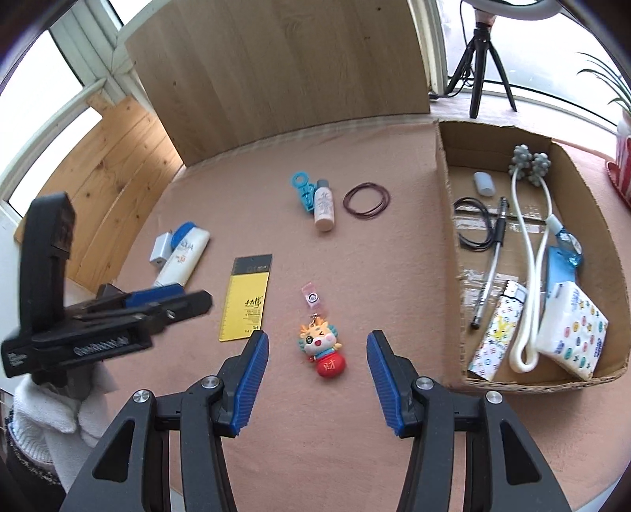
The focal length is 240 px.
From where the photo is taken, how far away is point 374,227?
0.239 metres

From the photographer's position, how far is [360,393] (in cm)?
16.9

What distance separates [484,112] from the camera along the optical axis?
0.966 feet

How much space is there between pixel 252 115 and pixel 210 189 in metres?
0.169

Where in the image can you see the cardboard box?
[447, 220]

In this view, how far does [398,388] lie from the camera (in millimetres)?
72

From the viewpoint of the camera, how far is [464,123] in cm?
19.2

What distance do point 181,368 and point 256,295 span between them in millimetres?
124

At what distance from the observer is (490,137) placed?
0.190 meters

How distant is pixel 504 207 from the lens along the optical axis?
183 millimetres

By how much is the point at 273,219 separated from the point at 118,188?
406mm

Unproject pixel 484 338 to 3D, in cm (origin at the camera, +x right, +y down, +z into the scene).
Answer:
(12.3, 4.8, 14.3)

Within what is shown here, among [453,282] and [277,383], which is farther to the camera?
[277,383]

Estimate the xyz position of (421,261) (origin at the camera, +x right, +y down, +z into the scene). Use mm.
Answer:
(94, -10, 205)

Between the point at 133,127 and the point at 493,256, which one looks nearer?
the point at 493,256

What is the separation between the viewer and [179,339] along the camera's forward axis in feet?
0.810

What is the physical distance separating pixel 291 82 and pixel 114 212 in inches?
17.15

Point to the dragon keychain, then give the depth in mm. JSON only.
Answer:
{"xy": [322, 345], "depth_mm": 180}

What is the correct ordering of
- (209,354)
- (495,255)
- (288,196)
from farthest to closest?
(288,196) > (209,354) > (495,255)
